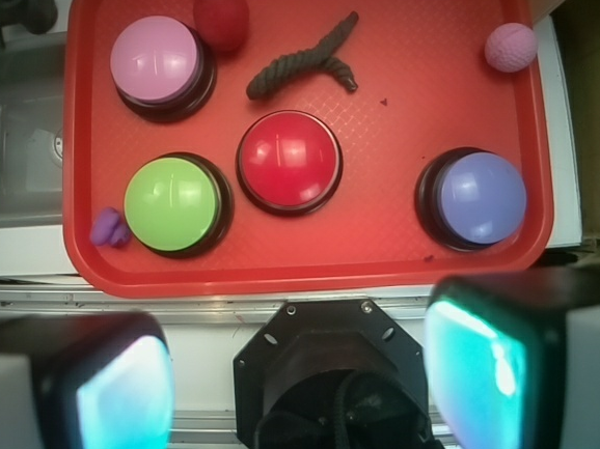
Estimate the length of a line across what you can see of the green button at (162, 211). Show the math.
Actual span ≈ 7.1 cm
Edges: (137, 237), (203, 171)
Span in the image = √((203 - 137)² + (237 - 171)²) = 93 px
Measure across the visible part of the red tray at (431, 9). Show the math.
Actual span ≈ 41.4 cm
Edges: (64, 126), (545, 126)
Span in the image = 545 - 64 = 481 px
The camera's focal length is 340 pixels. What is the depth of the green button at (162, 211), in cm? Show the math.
Depth = focal length · actual span / span in the image = 340 · 7.1 / 93 = 26.0 cm
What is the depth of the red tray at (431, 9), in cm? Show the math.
Depth = focal length · actual span / span in the image = 340 · 41.4 / 481 = 29.3 cm
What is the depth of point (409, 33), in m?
0.302
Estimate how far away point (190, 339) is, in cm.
29.0
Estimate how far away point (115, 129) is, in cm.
29.4
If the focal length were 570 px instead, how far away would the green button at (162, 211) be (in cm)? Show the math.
Depth = focal length · actual span / span in the image = 570 · 7.1 / 93 = 43.5 cm
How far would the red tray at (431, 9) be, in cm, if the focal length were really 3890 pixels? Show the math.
Depth = focal length · actual span / span in the image = 3890 · 41.4 / 481 = 334.8 cm
